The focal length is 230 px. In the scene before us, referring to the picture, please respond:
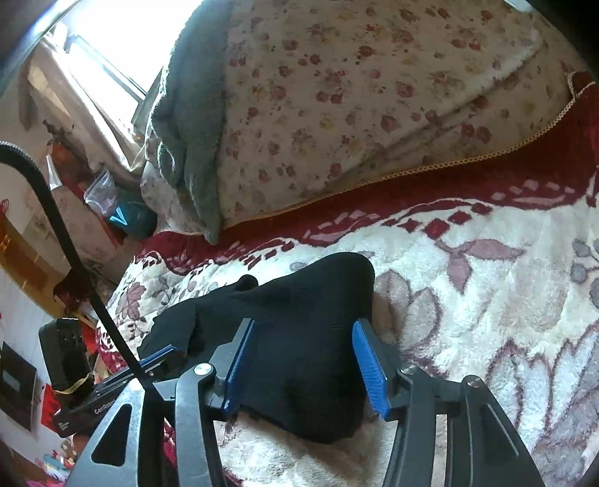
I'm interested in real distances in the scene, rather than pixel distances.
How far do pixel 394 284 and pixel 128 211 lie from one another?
1.19m

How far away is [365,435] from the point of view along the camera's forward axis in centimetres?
11.7

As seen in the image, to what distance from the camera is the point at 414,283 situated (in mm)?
175

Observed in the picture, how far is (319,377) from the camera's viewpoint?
12.6 centimetres

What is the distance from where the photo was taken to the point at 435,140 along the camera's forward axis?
0.25 metres

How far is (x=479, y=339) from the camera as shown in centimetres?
11.0

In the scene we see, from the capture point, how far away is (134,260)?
76.0cm

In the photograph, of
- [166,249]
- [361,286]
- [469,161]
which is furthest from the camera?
[166,249]

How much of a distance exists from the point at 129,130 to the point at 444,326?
1.38 meters

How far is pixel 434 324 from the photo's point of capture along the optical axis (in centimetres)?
14.0

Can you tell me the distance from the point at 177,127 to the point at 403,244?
0.60m

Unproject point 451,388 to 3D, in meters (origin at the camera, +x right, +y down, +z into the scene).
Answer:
(0.058, 0.048, 0.067)

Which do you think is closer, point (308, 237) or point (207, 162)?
point (308, 237)

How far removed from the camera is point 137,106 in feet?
2.66

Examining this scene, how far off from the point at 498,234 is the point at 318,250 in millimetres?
213

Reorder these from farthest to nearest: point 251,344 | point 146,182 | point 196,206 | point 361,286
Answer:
point 146,182
point 196,206
point 361,286
point 251,344

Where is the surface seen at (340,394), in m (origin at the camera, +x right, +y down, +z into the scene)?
(0.023, 0.076, 0.120)

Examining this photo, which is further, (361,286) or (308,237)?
(308,237)

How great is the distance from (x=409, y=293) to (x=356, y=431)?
0.369ft

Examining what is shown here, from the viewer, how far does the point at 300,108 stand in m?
0.34

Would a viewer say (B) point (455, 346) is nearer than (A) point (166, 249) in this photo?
Yes

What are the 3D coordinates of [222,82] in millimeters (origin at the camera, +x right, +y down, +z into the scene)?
(-175, -407, 372)

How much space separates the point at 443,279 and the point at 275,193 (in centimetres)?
35.9
